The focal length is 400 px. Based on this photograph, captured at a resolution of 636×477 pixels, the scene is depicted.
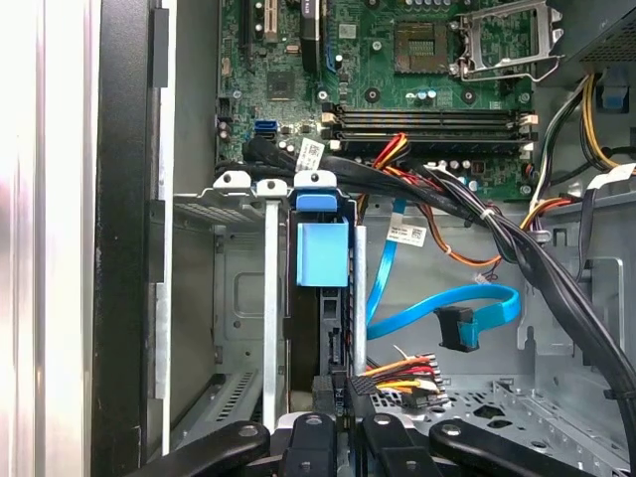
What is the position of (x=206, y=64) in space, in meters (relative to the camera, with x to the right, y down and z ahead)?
(-0.074, -0.121, 0.266)

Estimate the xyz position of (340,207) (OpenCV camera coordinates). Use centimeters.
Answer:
(1.0, -1.5, 16.8)

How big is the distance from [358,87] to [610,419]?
10.72 inches

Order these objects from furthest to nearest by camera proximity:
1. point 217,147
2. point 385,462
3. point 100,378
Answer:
point 217,147 > point 100,378 > point 385,462

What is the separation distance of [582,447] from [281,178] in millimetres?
223

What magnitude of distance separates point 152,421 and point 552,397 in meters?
0.27

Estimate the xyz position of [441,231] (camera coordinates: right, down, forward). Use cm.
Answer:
(10.0, -0.9, 31.3)

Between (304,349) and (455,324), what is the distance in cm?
7.3

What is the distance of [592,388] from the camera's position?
24.2cm

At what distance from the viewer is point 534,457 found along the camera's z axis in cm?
9.6

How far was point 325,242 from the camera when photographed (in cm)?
16.1

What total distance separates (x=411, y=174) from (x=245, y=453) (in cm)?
20.1

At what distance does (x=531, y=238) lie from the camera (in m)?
0.23

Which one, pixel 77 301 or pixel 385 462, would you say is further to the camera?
pixel 77 301

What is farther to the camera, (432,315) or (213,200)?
(432,315)

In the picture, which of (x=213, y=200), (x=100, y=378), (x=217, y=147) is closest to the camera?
(x=100, y=378)

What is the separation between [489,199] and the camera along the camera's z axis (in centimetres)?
30.6

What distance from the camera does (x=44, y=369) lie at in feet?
1.04

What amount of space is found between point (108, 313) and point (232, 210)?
8.8cm

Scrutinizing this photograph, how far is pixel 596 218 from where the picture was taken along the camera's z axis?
0.23 meters

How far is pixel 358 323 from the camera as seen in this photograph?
17.0cm

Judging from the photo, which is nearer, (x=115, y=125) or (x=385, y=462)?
(x=385, y=462)

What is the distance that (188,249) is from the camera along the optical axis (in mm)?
247
